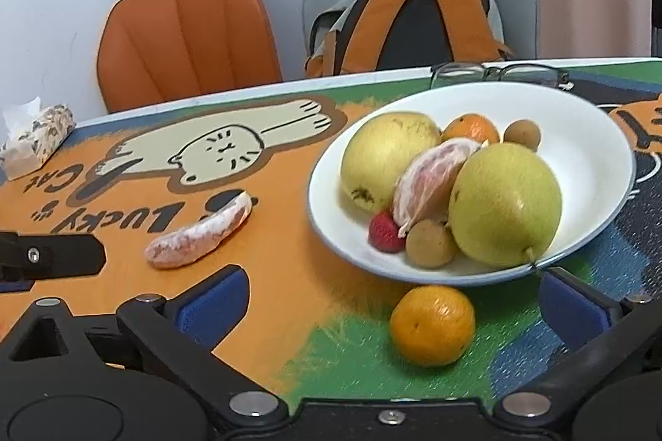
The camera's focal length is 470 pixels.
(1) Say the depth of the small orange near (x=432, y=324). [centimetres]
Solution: 19.5
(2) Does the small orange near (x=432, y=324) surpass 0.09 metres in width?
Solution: No
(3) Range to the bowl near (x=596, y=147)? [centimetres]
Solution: 28.4
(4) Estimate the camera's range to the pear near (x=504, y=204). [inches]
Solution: 8.4
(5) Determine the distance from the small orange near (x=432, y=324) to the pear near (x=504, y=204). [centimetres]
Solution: 6.5
